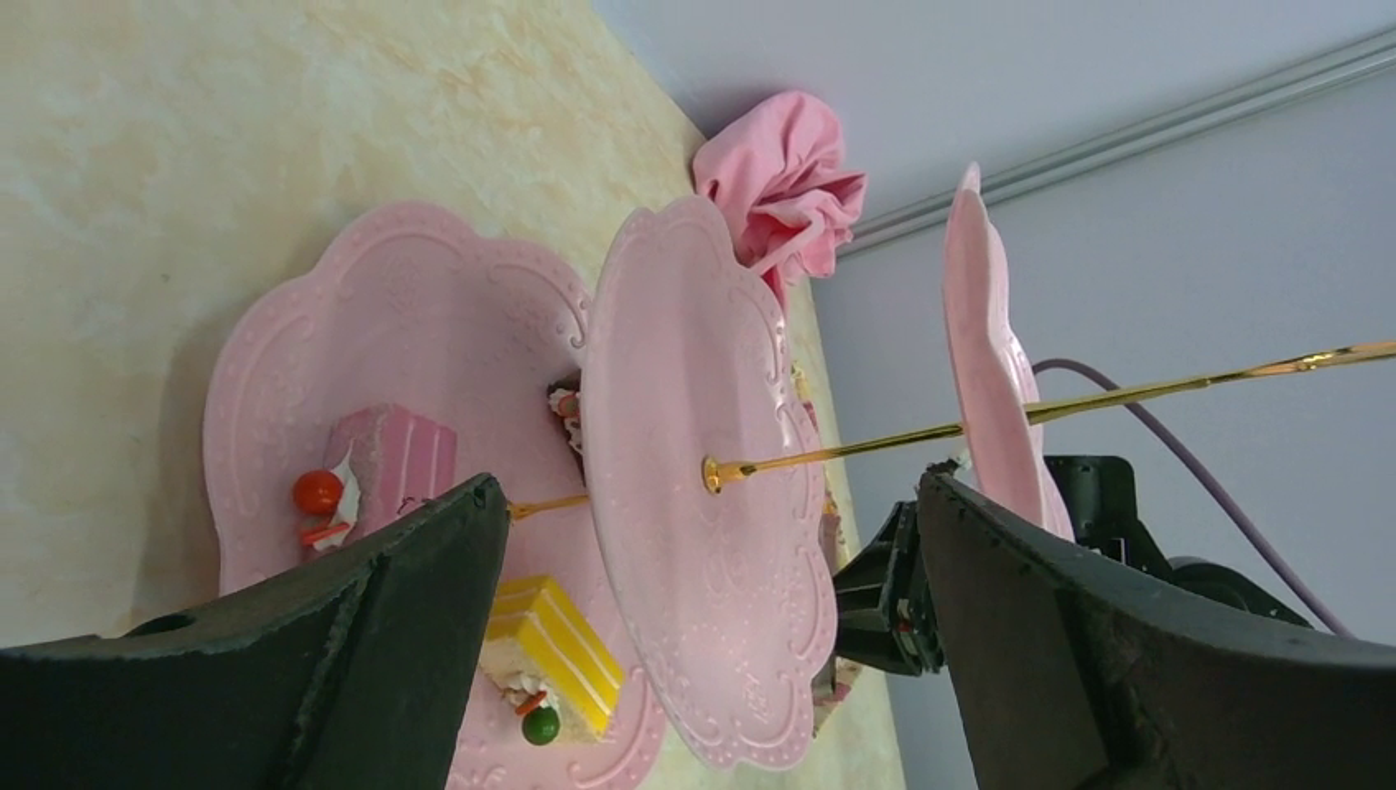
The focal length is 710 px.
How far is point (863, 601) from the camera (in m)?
0.49
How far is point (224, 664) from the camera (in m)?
0.06
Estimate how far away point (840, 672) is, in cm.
61.0
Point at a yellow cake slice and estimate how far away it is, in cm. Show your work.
Position in the image: (545, 650)
Edge pixels: (516, 696), (588, 623)
Size in the image = √((588 − 516)² + (696 − 623)²) = 103 px
Real size ≈ 3.9 cm
Distance from the camera = focal length × real size ÷ size in the image = 710 × 3.9 ÷ 103 = 26.9 cm
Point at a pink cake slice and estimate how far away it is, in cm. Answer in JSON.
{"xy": [404, 443], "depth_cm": 23.6}
